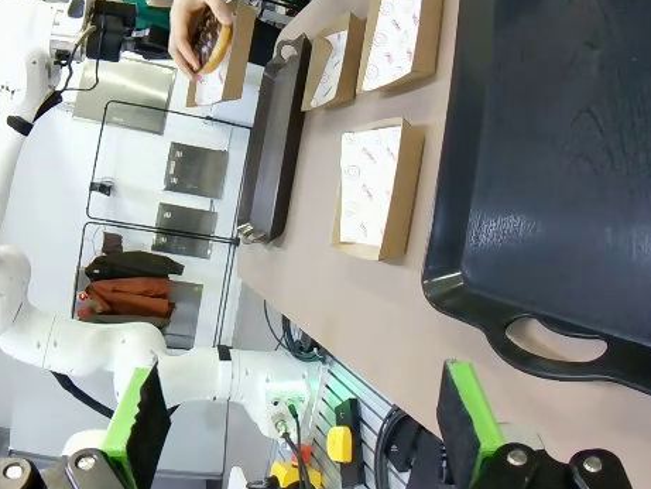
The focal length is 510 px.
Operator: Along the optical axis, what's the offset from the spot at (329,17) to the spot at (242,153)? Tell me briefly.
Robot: By about 332.4 centimeters.
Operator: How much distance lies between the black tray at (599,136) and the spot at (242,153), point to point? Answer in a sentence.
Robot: I get 401.4 centimeters.
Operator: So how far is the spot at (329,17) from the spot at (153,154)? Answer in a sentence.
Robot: That's roughly 340.6 centimeters.
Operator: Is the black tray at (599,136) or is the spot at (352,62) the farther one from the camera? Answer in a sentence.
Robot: The spot at (352,62) is the more distant one.
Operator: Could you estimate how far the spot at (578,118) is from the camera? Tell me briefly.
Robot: Estimated at 31.0 centimeters.
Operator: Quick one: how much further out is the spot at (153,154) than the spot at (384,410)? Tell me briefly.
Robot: Just about 316.7 centimeters.
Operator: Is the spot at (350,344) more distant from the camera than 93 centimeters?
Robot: no
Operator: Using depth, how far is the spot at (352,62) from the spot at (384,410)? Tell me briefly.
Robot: Looks like 50.9 centimeters.
